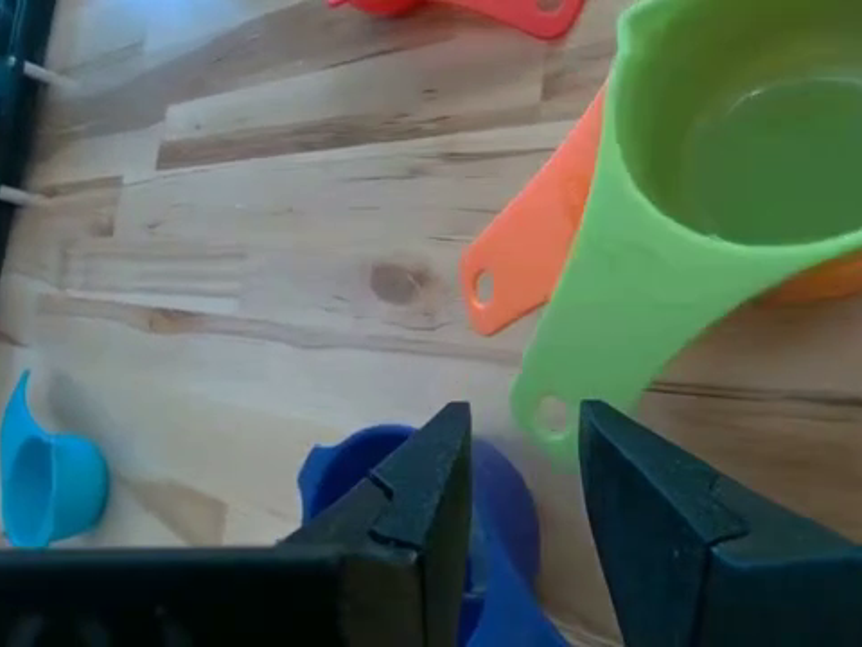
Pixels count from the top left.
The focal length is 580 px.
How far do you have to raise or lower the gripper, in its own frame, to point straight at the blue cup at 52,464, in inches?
The gripper's vertical error to the blue cup at 52,464, expressed in its own frame, is 5.4 inches down.

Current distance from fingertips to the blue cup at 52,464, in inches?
approx 13.6 inches

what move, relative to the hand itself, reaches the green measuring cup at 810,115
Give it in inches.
Estimate: 3.3 inches right, 2.1 inches up and 3.0 inches forward.

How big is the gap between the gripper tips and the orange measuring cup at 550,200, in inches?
I estimate 2.7 inches.

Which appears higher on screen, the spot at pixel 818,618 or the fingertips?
The fingertips are higher in the picture.

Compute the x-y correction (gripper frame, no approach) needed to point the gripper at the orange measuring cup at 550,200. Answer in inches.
To center the orange measuring cup at 550,200 on the tool axis, the gripper moves 0.4 inches right and 1.3 inches up.

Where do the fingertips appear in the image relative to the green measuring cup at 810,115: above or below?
The fingertips appear below the green measuring cup at 810,115 in the image.

